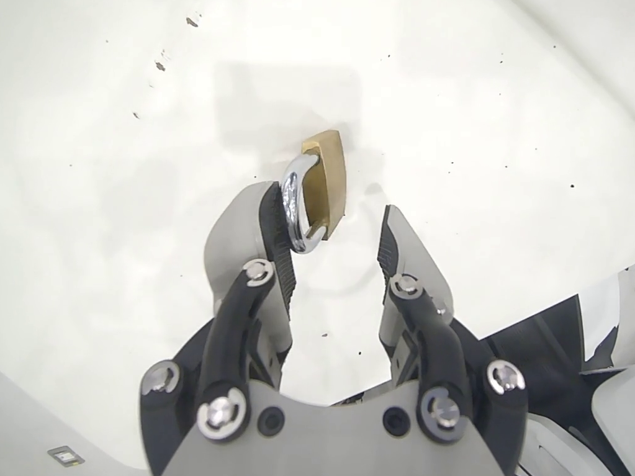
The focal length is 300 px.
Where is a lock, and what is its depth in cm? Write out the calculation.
Location: (314, 180)
Edge pixels: (308, 138), (320, 240)
Size in pixels = sqrt((320 - 308)^2 + (240 - 138)^2) = 103 px
True size ≈ 4.3 cm
Distance from the camera = focal length * true size / size in pixels = 300 * 4.3 / 103 = 12.5 cm
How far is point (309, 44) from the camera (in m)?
0.135
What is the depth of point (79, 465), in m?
1.110
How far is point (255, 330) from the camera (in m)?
0.076
